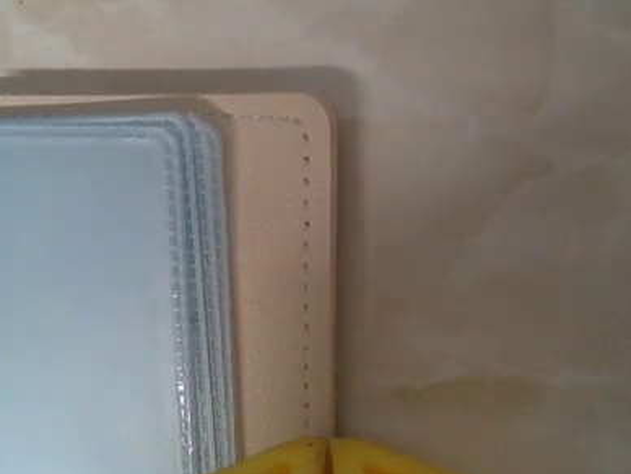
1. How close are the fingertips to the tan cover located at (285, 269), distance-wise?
About 30 mm from the tan cover located at (285, 269).
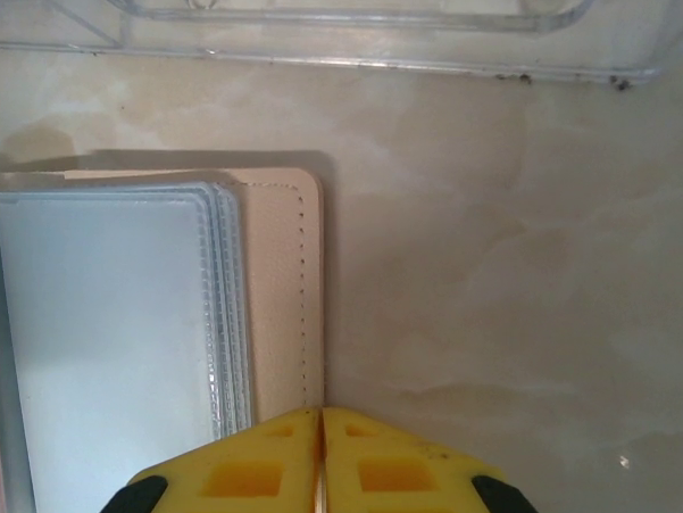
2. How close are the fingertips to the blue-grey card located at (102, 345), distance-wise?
About 52 mm from the blue-grey card located at (102, 345).
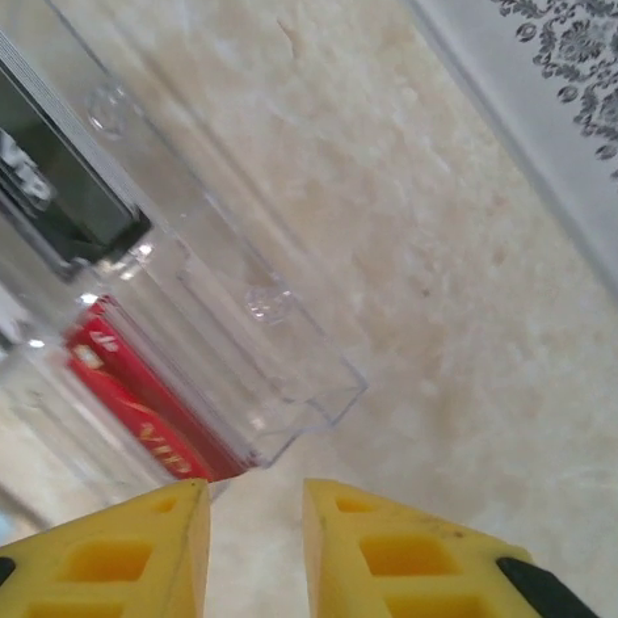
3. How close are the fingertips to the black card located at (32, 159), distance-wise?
About 150 mm from the black card located at (32, 159).
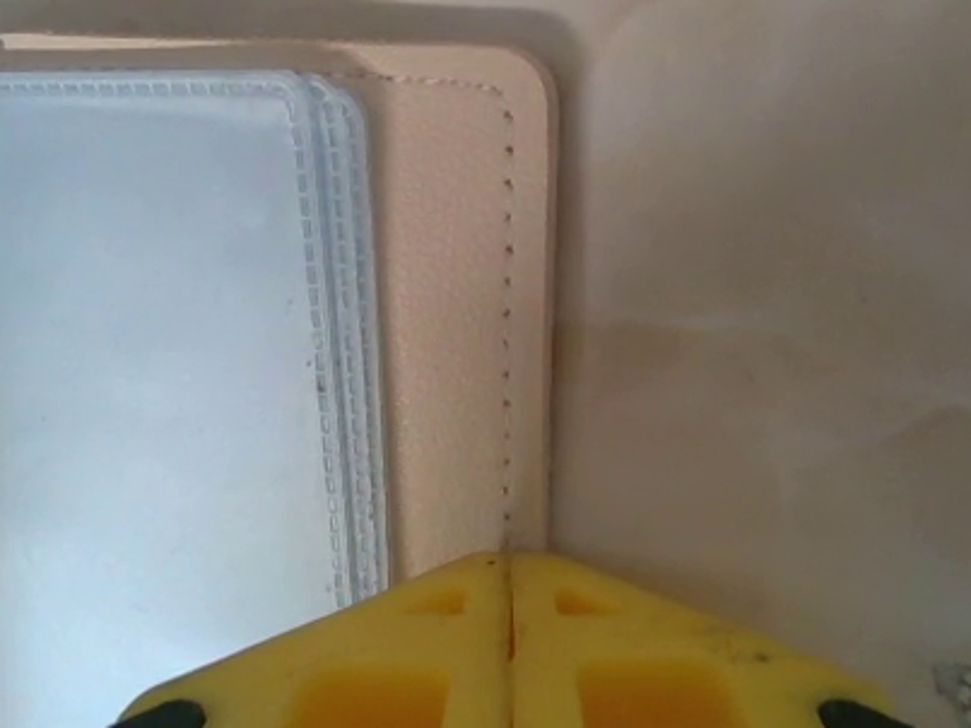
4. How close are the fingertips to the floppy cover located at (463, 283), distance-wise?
About 32 mm from the floppy cover located at (463, 283).
